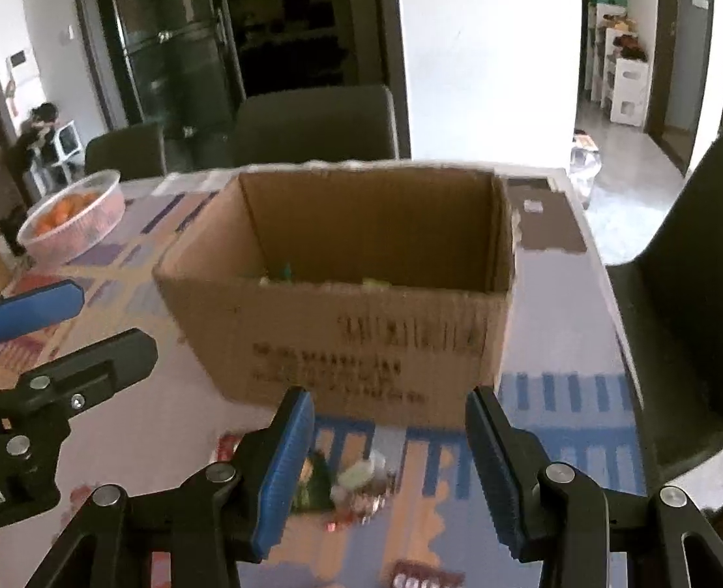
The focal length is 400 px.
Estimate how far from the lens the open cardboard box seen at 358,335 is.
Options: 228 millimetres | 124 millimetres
228 millimetres
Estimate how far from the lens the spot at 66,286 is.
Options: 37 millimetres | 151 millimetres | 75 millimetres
151 millimetres
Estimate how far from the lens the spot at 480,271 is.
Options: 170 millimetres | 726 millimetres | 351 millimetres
351 millimetres
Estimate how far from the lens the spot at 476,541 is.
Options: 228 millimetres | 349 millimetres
228 millimetres
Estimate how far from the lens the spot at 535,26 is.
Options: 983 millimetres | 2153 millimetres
983 millimetres
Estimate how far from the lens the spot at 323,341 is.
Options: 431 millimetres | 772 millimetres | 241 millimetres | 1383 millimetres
241 millimetres
